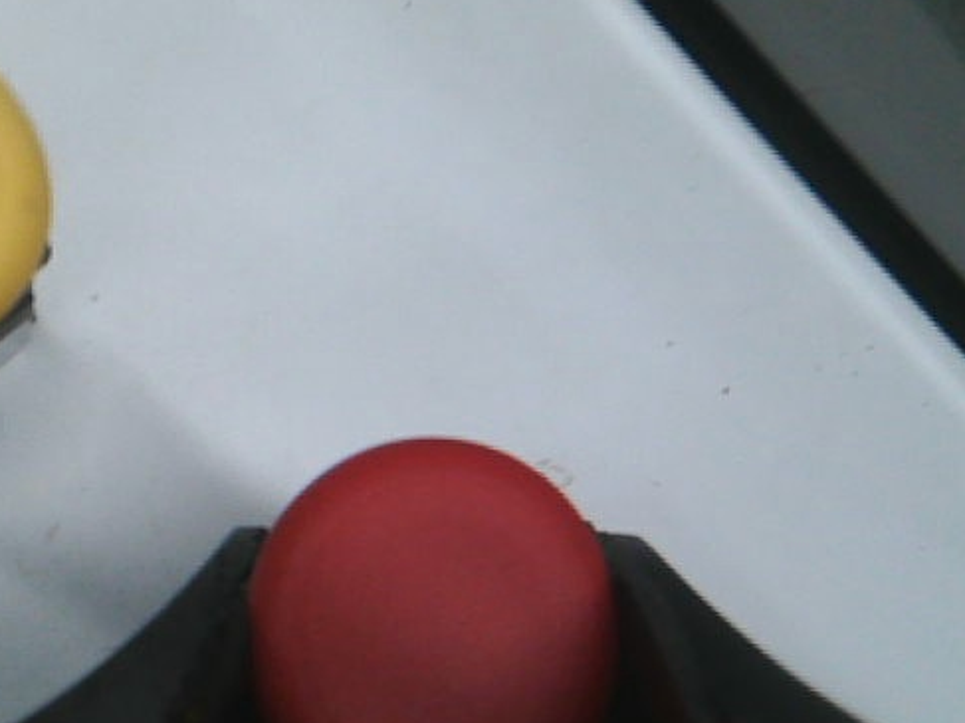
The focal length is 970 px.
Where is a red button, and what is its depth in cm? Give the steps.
Pixel: (432, 609)
Edge pixels: (254, 639), (615, 639)
Apparent span = 615 - 254 = 361 px
True span ≈ 3.8 cm
Distance = focal length * true span / apparent span = 970 * 3.8 / 361 = 10.2 cm
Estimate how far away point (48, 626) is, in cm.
16.8
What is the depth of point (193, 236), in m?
0.193
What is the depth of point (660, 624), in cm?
9.6
